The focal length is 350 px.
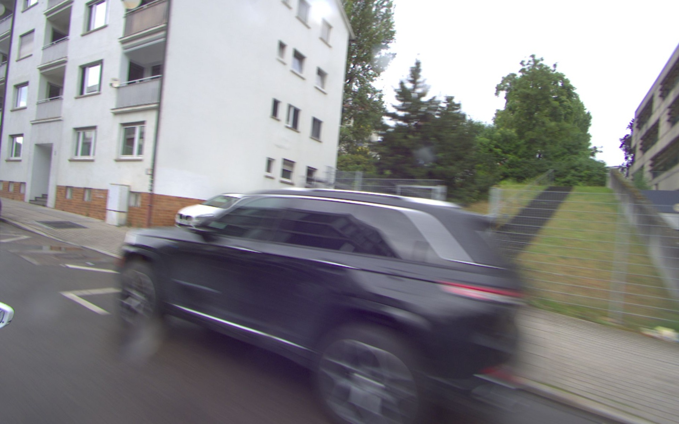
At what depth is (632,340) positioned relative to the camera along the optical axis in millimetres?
6104

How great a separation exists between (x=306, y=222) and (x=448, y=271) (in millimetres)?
1306

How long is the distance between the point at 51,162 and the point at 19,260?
15474mm

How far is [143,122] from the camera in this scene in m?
13.1

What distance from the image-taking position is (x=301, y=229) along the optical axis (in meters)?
3.07

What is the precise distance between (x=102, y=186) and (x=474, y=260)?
52.4 feet

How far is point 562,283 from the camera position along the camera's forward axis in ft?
29.9

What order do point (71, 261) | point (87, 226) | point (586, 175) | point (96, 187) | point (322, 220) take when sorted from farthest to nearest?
point (586, 175) > point (96, 187) > point (87, 226) > point (71, 261) > point (322, 220)

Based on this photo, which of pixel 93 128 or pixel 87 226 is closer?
pixel 87 226

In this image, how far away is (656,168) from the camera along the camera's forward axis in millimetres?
35586

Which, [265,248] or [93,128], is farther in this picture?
[93,128]

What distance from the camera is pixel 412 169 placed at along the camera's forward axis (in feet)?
40.7

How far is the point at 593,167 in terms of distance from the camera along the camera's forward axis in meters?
31.7

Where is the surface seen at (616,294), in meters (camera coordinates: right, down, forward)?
(6.69, 1.71, 8.47)

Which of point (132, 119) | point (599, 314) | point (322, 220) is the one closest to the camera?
point (322, 220)

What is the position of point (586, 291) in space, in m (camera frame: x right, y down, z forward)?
(6.06, 1.67, 8.62)

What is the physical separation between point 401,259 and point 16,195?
960 inches

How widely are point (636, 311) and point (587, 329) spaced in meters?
2.28

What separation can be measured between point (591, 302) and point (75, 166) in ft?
64.2

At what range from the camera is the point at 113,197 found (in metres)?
13.0

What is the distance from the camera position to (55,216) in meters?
13.5

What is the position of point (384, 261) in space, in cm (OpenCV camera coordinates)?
(33, 29, 264)

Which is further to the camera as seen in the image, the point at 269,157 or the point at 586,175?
the point at 586,175
